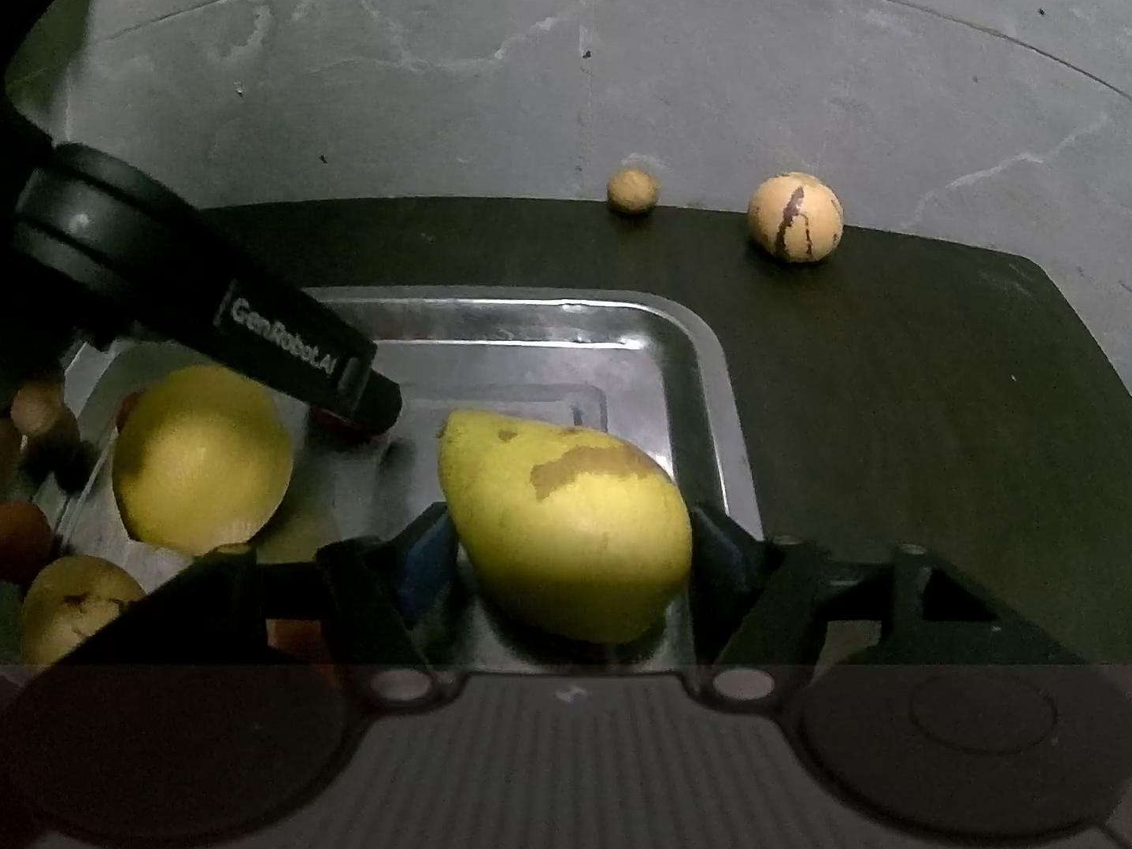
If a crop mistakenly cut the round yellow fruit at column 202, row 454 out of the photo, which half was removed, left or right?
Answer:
Left
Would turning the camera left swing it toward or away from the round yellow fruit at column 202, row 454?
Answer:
Toward
